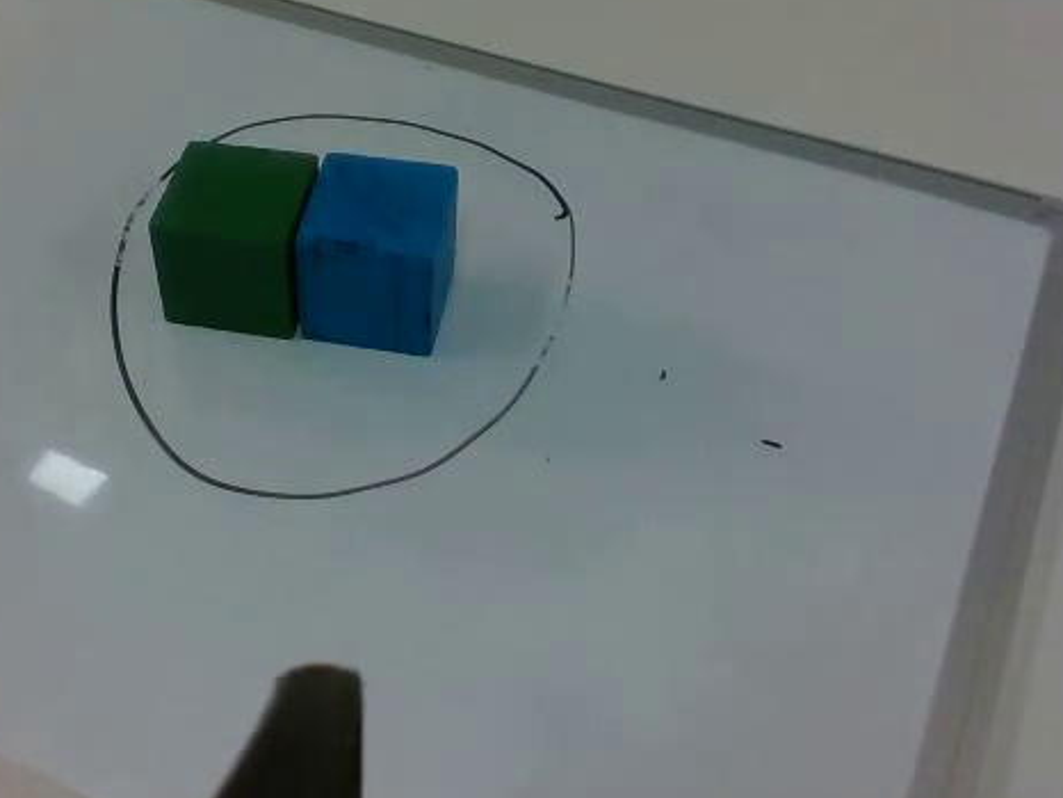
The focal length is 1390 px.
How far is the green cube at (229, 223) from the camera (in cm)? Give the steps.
True size ~ 6.5 cm
Edge pixels: (216, 326), (240, 148)
Size in pixels = sqrt((240 - 216)**2 + (326 - 148)**2) = 180 px
Distance from the camera = focal length * true size / size in pixels = 1390 * 6.5 / 180 = 50.2 cm
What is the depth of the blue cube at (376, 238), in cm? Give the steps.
True size ~ 6.6 cm
Edge pixels: (363, 345), (386, 160)
Size in pixels = sqrt((386 - 363)**2 + (345 - 160)**2) = 186 px
Distance from the camera = focal length * true size / size in pixels = 1390 * 6.6 / 186 = 49.3 cm
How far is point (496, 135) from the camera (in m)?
0.586
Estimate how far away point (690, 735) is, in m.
0.399
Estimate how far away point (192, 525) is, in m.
0.454
